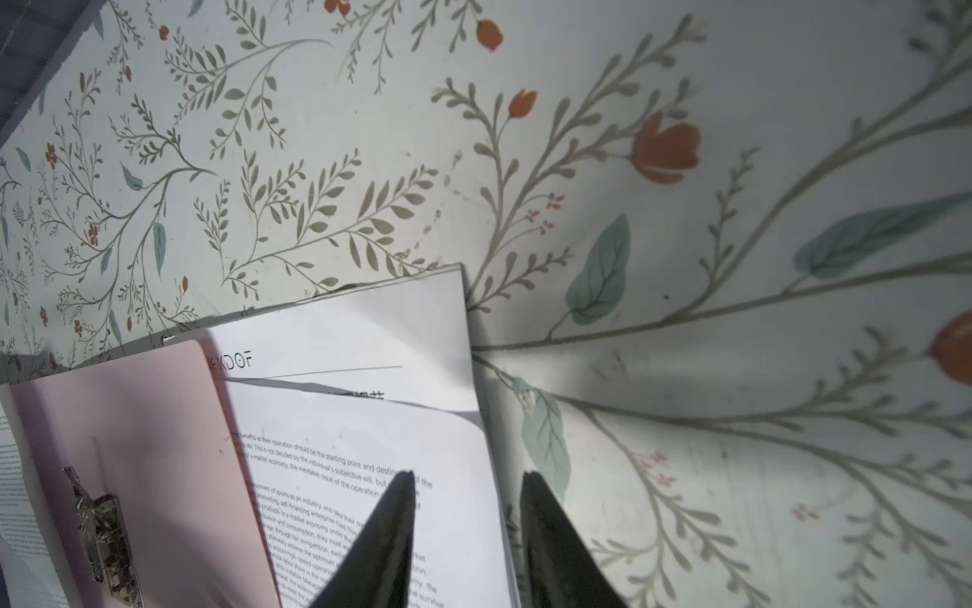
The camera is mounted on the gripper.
**Should someone behind the camera, looking the same way, grab the pale pink folder with their left or right hand to avoid reaching across their body?**
Left

**If the gripper needs to retreat from the pale pink folder, does it go right or left from the camera's viewpoint?**
Right

**Would panning the wrist camera slightly right bring the metal clip nearer the image centre?**
No

